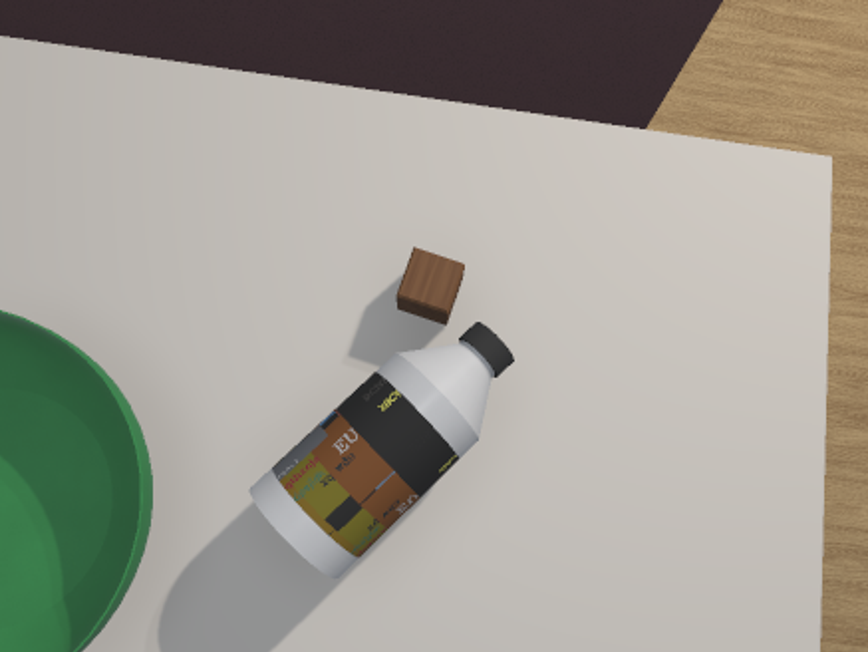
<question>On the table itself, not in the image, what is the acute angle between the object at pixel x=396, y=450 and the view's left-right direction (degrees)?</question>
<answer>44</answer>
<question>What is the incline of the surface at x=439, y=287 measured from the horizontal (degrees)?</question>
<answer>0</answer>
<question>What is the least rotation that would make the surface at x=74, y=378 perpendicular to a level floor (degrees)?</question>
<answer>51</answer>
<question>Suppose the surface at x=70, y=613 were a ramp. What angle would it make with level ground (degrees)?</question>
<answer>33</answer>
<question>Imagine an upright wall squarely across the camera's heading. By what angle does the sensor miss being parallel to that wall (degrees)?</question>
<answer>76</answer>
